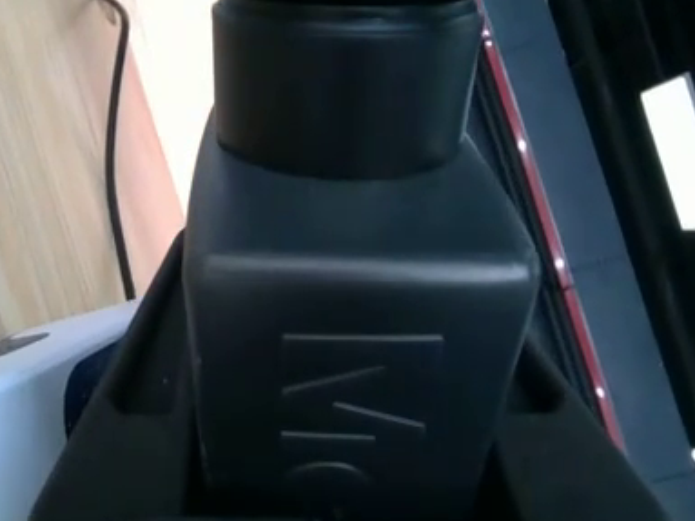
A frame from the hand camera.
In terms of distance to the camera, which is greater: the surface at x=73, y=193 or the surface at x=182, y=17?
The surface at x=182, y=17, it's more distant.
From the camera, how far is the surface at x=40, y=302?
Somewhere near 186 mm.
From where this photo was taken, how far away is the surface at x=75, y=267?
Close to 220 mm.
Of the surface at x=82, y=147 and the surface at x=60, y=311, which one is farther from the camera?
The surface at x=82, y=147 is deeper.
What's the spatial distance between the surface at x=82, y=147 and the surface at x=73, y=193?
About 38 mm.
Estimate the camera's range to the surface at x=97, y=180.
Looks like 273 mm.
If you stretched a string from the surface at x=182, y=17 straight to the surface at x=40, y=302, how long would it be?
I get 330 mm.
